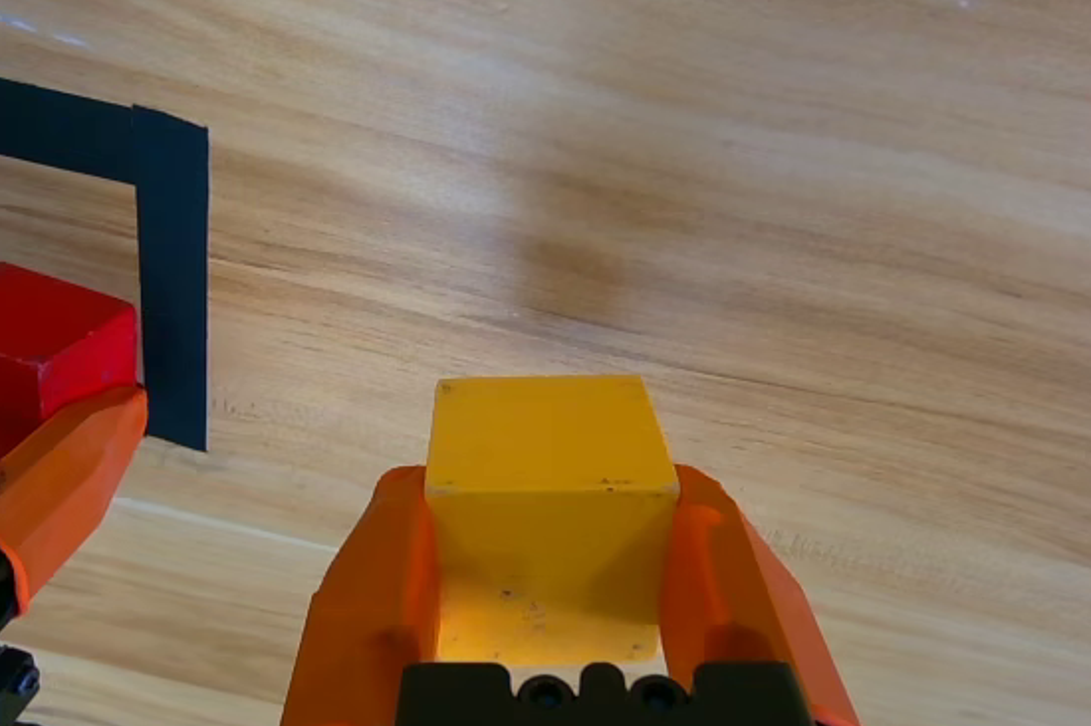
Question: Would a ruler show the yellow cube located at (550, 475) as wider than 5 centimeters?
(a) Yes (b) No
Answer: (b)

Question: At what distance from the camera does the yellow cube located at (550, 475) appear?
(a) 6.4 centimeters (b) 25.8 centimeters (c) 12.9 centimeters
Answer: (c)

